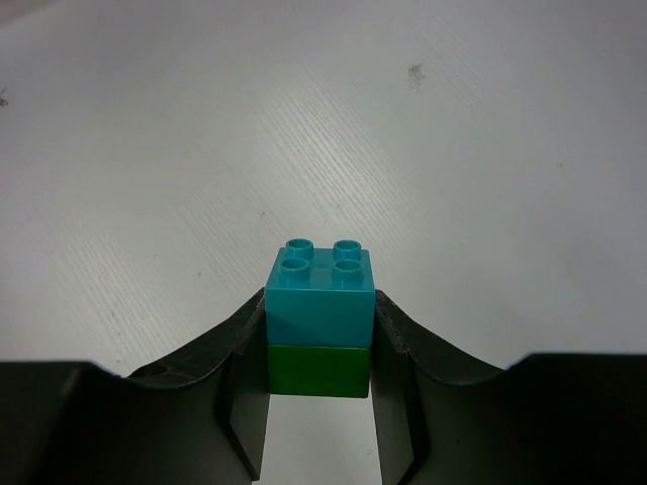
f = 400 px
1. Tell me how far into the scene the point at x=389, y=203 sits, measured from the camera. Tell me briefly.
Somewhere near 318 mm.
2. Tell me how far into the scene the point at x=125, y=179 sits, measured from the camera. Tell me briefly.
Somewhere near 326 mm.
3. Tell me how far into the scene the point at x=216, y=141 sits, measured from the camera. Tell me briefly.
Somewhere near 330 mm.
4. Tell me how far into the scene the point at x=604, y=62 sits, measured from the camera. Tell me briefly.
Somewhere near 337 mm.
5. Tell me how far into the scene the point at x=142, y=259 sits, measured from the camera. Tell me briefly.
Somewhere near 313 mm.
